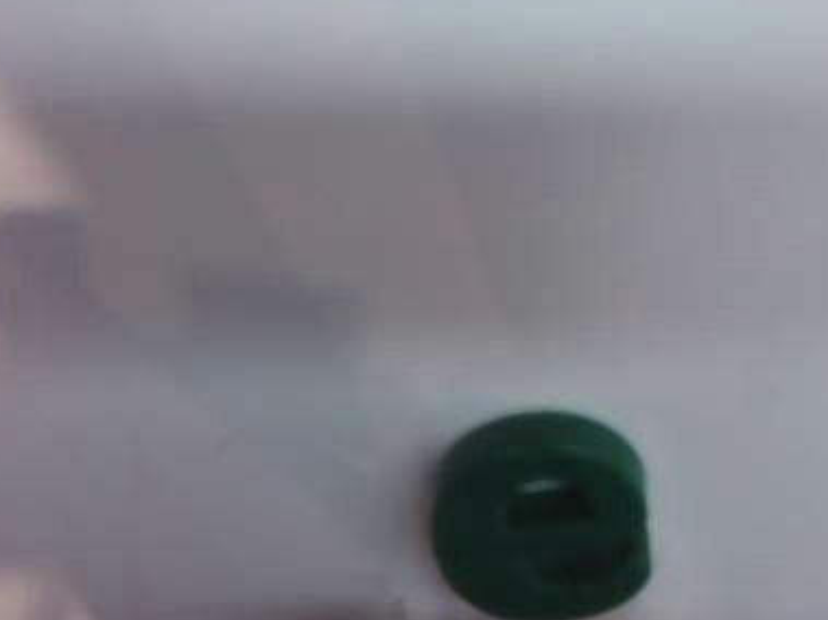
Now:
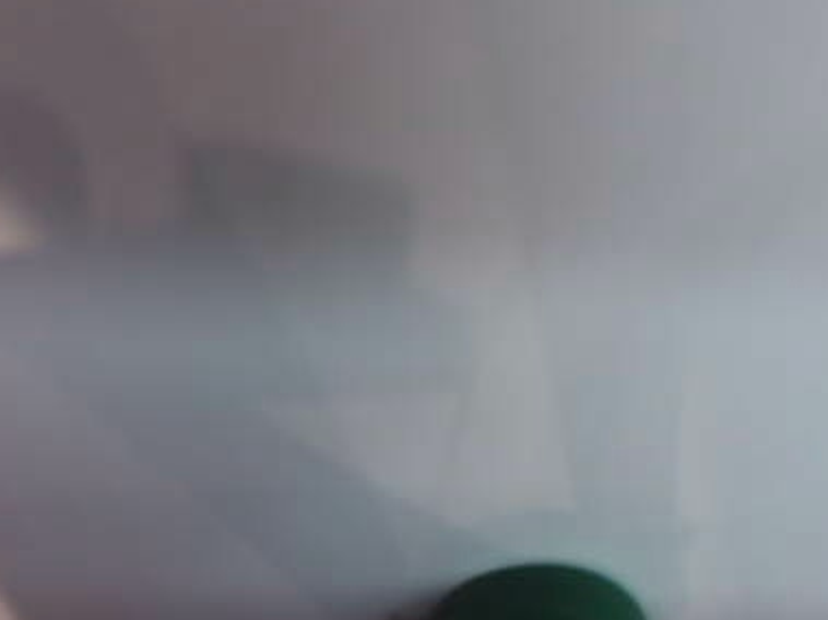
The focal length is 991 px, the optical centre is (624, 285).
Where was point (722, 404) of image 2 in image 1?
[673, 519]
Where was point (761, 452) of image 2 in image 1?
[712, 554]
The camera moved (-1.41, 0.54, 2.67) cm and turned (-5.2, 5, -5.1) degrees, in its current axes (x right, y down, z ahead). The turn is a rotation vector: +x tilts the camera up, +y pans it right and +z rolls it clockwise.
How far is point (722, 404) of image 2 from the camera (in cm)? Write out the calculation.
In image 1: (673, 519)
Lens distortion: small
Without the rotation = (673, 519) rotated by (5.2, -5, 5.1) degrees = (570, 425)
Shift in x = 570 - 722 = -152 px
Pixels from centre = 570 - 624 = -54 px
Depth = (focal length · move right - pixels from centre · move ahead) / shift = (991 · (-1.41) - (-54) · 2.67) / (-152) = (-1397.31 - (-144.18)) / (-152) = -1253.13 / (-152) = 8.2 cm
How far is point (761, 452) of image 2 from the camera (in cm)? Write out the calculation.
In image 1: (712, 554)
Lens distortion: small
Without the rotation = (712, 554) rotated by (5.2, -5, 5.1) degrees = (605, 462)
Shift in x = 605 - 761 = -156 px
Pixels from centre = 605 - 624 = -19 px
Depth = (focal length · move right - pixels from centre · move ahead) / shift = (991 · (-1.41) - (-19) · 2.67) / (-156) = (-1397.31 - (-50.73)) / (-156) = -1346.58 / (-156) = 8.6 cm
